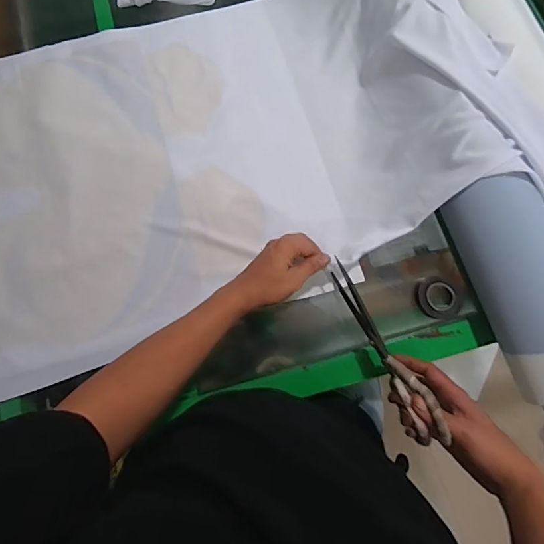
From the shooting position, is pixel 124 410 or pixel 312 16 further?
pixel 312 16

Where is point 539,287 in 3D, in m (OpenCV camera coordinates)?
(0.325, 0.009, 0.550)

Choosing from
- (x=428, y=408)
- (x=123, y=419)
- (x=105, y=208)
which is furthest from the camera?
(x=105, y=208)

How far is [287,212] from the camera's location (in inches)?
24.62

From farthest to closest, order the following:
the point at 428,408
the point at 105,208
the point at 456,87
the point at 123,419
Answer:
the point at 105,208 → the point at 456,87 → the point at 428,408 → the point at 123,419

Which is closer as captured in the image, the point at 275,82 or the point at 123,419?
the point at 123,419

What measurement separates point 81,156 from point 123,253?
17.9 cm

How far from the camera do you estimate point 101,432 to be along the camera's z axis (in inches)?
14.82

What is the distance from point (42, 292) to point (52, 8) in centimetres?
77.8

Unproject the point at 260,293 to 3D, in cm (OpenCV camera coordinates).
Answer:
(-1.8, 2.0, 50.4)

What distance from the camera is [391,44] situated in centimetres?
56.7

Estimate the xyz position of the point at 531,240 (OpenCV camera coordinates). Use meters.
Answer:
(0.324, -0.049, 0.551)

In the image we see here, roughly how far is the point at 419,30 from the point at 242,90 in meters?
0.276

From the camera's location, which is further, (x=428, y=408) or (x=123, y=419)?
(x=428, y=408)

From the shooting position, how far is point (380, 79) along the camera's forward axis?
60.0 cm

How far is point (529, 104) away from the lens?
556 millimetres

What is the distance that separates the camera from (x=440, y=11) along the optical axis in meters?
0.541

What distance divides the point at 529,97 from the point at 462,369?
1.063m

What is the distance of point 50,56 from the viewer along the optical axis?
60.0 cm

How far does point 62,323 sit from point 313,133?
1.597ft

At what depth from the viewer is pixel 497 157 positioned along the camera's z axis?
20.79 inches

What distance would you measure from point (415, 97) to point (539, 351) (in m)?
0.363

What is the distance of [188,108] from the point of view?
0.615 m
